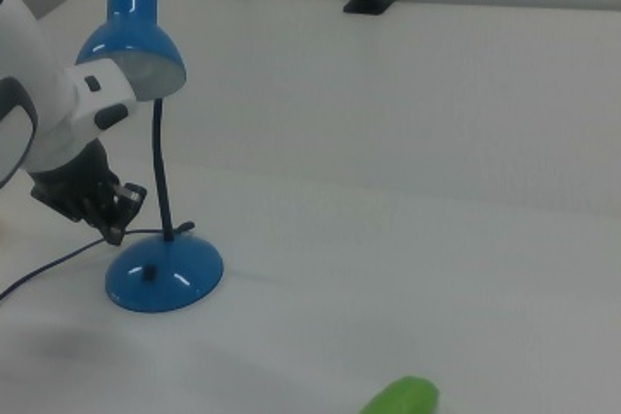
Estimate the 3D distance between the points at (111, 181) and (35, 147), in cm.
11.6
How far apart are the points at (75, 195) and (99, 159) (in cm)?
4.1
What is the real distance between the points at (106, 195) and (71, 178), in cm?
5.4
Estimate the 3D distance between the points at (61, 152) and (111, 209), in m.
0.154
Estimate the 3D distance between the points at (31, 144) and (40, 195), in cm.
15.5
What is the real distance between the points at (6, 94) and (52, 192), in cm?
17.1
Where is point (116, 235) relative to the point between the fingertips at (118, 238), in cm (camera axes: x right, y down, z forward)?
0.1, -0.4, -2.1
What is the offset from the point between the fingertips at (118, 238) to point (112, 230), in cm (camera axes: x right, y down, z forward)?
-0.2, -1.0, -3.0
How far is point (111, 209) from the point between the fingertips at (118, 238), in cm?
5.2
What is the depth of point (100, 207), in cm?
104.7
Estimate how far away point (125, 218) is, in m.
1.046
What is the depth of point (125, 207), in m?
1.035
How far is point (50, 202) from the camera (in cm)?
107.1
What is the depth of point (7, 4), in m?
0.833
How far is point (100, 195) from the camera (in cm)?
102.4
